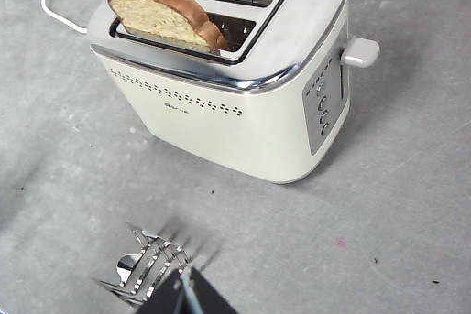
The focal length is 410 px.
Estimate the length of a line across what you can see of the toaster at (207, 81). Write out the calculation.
True size ≈ 24.2 cm
Edges: (115, 81), (349, 81)
Apparent size = 349 - 115 = 234 px
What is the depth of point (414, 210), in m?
0.414
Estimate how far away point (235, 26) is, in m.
0.363
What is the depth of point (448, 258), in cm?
38.5
